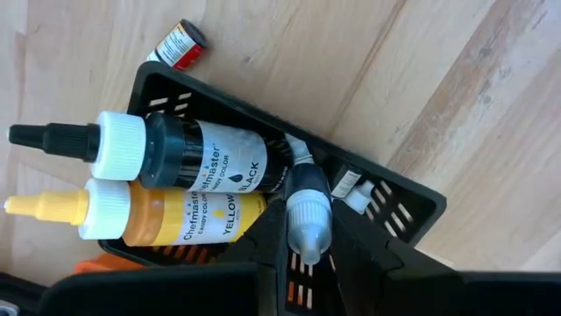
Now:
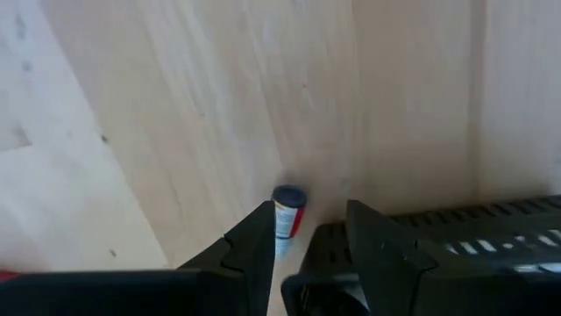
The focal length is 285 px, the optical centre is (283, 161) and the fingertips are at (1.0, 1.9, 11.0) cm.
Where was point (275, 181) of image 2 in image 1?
[188, 18]
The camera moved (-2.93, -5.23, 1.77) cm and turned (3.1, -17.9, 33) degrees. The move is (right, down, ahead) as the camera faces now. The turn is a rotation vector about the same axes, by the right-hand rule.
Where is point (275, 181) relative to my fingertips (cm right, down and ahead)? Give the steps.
Same point in image 1: (188, 18)
Lens distortion: small
With the camera's turn undone = (188, 18) rotated by (-3.1, 17.9, -33) degrees = (226, 90)
Disparity in y = 90 - 181 = -91 px
Pixels from centre = 90 - 161 = -71 px
Depth = (focal length · move down - pixels from centre · move ahead) / disparity = (285 · (-5.23) - (-71) · 1.77) / (-91) = (-1490.55 - (-125.67)) / (-91) = -1364.88 / (-91) = 15.0 cm
Right of the camera = (x - centre x) · depth / focal length = (275 - 283) · 15.0 / 285 = -0.4 cm
Down from the camera = (y - centre y) · depth / focal length = (181 - 161) · 15.0 / 285 = 1.1 cm
Offset = (right, down, depth) - fingertips = (-0.4, 1.1, 15.0) - (1.0, 1.9, 11.0) = (-1.4, -0.8, 4.0) cm
Would closing now pinch that exact spot? no
